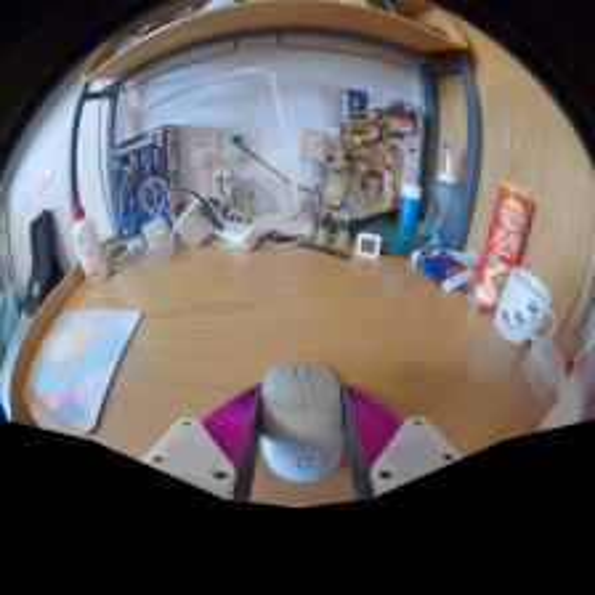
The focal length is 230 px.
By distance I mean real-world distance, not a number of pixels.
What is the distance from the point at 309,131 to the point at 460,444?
0.595 m

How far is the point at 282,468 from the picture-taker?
0.413 feet

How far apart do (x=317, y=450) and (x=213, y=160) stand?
0.606 m

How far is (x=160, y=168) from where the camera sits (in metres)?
0.413

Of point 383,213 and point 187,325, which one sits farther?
point 383,213

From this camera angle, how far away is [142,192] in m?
0.439

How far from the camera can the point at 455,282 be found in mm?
323

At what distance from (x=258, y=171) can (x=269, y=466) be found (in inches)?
22.69

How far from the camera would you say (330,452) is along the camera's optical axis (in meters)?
0.123

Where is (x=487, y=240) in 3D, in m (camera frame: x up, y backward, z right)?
(0.089, -0.264, 0.298)

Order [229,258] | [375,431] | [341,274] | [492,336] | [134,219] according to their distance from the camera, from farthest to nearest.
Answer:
[134,219], [229,258], [341,274], [492,336], [375,431]

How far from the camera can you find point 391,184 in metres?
0.476

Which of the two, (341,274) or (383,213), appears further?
(383,213)

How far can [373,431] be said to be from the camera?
9.4 centimetres

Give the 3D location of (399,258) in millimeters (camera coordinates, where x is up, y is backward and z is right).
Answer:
(74, -424, 200)

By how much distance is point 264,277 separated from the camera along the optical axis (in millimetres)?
364

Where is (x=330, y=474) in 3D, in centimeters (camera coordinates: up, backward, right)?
(-13.5, -13.7, 2.5)

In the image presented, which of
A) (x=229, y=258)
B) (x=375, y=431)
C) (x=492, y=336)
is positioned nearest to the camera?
(x=375, y=431)

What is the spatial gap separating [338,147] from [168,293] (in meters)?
0.411

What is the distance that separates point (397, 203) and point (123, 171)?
2.315 feet

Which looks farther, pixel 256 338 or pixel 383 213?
pixel 383 213

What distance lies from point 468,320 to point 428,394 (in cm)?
16.2

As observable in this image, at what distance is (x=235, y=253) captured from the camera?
0.437 m
